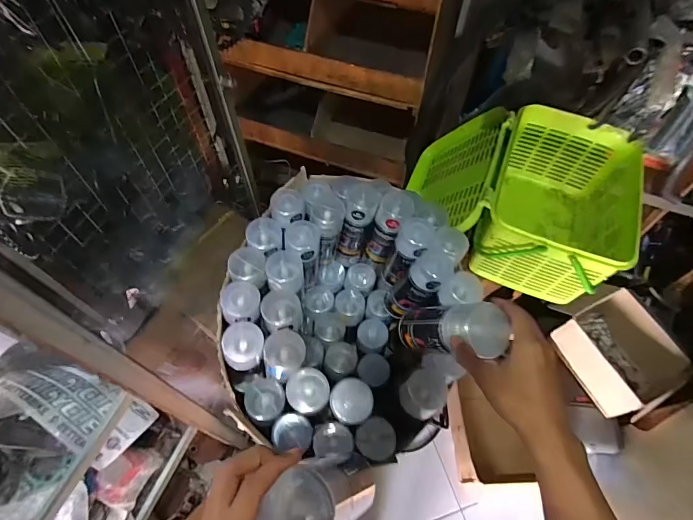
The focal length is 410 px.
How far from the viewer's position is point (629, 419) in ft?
3.85

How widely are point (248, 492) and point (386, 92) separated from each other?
1.03 meters

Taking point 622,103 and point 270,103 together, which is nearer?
point 622,103

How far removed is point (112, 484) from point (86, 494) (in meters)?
0.05

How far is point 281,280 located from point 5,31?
0.64 m

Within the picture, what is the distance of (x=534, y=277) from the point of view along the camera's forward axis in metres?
0.97

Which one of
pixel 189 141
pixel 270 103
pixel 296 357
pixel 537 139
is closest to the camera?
pixel 296 357

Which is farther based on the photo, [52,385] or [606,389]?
[606,389]

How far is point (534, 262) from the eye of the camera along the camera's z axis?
0.92m

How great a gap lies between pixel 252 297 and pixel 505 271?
0.62 m

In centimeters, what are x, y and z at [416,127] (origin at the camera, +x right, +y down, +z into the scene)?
(19.1, -36.0, 111.5)

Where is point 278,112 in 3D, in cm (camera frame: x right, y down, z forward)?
(-25.2, -54.5, 151.1)

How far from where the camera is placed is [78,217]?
100.5 cm

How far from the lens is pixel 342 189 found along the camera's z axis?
851mm

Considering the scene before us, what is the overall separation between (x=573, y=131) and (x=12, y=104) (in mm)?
1261

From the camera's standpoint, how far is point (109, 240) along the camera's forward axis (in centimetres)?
109.6

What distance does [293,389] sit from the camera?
0.63m

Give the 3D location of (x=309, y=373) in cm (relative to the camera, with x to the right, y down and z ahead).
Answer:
(-5.8, 17.5, 63.1)

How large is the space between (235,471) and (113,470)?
0.69 m

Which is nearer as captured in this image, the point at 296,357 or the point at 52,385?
the point at 296,357

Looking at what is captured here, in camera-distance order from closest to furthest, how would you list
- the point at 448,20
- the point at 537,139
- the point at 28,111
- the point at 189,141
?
the point at 28,111 → the point at 448,20 → the point at 537,139 → the point at 189,141

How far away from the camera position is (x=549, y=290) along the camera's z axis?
3.242 ft

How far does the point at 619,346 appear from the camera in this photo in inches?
53.64
